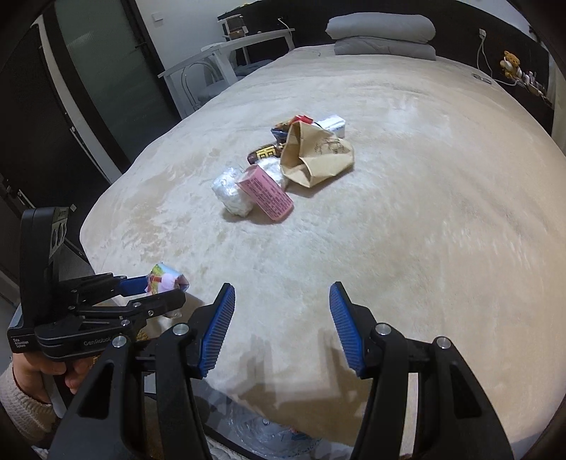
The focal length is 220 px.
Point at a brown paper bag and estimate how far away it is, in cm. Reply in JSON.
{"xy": [314, 155], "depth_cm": 24.6}
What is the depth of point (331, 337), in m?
0.174
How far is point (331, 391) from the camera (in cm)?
14.7
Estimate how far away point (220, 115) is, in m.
0.522
